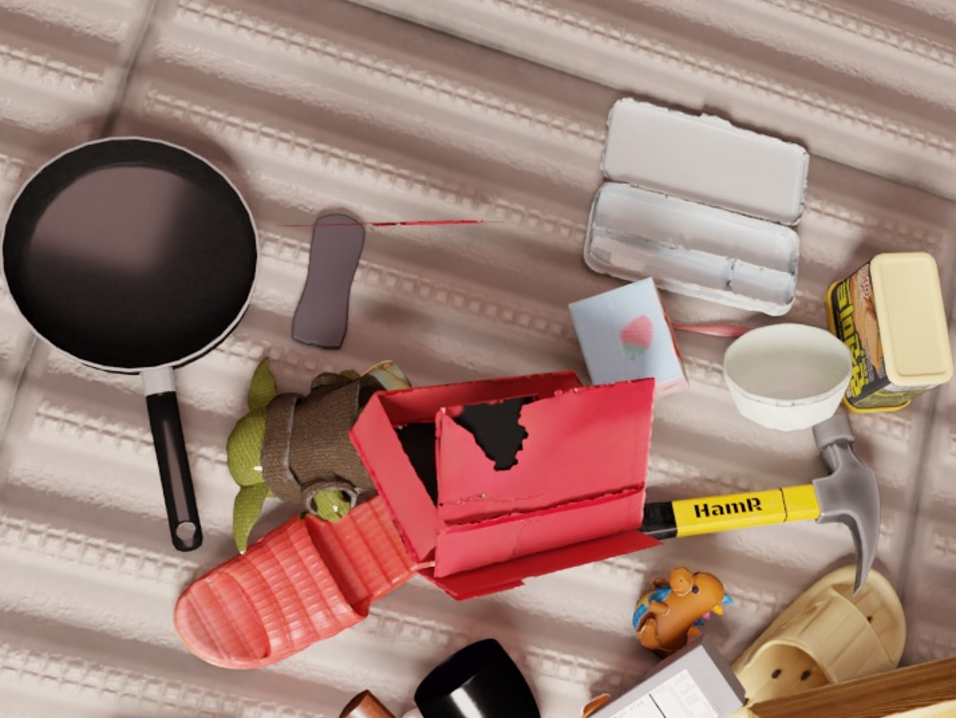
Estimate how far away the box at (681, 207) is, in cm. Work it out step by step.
Edge pixels: (590, 205), (799, 252)
Real size ≈ 20.4 cm
Size in pixels = √((799 - 590)² + (252 - 205)²) = 214 px
Focal length ≈ 1230 px
Distance = focal length × real size / size in pixels = 1230 × 20.4 / 214 = 117.3 cm
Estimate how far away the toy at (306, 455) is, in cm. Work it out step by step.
Edge pixels: (390, 362), (241, 551)
Real size ≈ 19.6 cm
Size in pixels = √((390 - 241)² + (551 - 362)²) = 241 px
Distance = focal length × real size / size in pixels = 1230 × 19.6 / 241 = 100.0 cm
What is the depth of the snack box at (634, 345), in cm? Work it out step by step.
Edge pixels: (621, 286), (657, 398)
Real size ≈ 10.4 cm
Size in pixels = √((657 - 621)² + (398 - 286)²) = 118 px
Distance = focal length × real size / size in pixels = 1230 × 10.4 / 118 = 108.4 cm
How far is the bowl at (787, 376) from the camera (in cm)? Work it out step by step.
Edge pixels: (723, 376), (851, 376)
Real size ≈ 11.7 cm
Size in pixels = 851 - 723 = 128 px
Distance = focal length × real size / size in pixels = 1230 × 11.7 / 128 = 112.4 cm
